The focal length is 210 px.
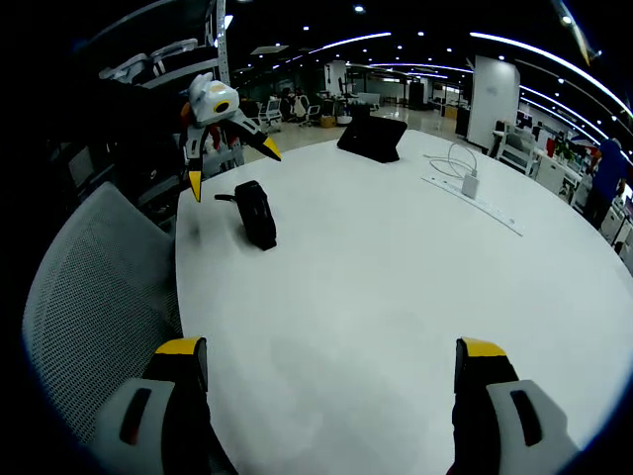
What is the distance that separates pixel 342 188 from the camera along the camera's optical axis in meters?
0.452

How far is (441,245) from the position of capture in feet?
0.976

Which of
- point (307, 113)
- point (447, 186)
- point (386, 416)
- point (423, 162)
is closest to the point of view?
point (386, 416)

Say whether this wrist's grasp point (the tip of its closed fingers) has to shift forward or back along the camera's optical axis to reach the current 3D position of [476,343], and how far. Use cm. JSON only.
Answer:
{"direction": "back", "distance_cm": 4.5}

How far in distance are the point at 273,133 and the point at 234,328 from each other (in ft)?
16.466

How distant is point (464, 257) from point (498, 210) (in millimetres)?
246

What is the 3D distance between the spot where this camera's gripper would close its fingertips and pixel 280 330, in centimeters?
11.0

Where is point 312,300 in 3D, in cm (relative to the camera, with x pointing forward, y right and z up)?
(24.4, -1.5, -6.9)

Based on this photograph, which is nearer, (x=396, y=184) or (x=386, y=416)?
(x=386, y=416)

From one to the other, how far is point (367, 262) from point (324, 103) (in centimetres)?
540.2

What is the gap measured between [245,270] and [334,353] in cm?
17.0

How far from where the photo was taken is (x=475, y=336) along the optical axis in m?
0.181

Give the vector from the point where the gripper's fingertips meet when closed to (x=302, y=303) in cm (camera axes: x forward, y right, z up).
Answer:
(11.6, -3.1, -1.0)

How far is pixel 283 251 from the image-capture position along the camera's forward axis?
310 mm

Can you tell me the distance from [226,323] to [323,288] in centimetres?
12.9

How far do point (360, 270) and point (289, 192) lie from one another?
26.3 centimetres

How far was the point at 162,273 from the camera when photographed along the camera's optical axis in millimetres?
281

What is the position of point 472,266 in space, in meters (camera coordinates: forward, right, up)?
(0.261, 0.224, -0.036)

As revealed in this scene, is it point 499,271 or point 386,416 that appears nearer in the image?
point 386,416

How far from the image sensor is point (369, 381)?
0.547 ft

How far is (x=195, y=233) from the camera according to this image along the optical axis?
36.7cm

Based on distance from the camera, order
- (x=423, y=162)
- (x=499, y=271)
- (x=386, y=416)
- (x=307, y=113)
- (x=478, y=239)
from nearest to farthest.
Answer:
(x=386, y=416) → (x=499, y=271) → (x=478, y=239) → (x=423, y=162) → (x=307, y=113)

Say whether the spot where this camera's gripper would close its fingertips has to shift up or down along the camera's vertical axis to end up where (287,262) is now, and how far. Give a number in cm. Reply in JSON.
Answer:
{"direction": "up", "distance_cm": 3.3}

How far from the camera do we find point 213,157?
953 millimetres

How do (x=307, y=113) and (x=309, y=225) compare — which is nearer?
(x=309, y=225)

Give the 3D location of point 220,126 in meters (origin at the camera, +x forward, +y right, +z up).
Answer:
(0.284, -0.177, 0.197)

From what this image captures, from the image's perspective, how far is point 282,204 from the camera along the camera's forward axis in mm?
414
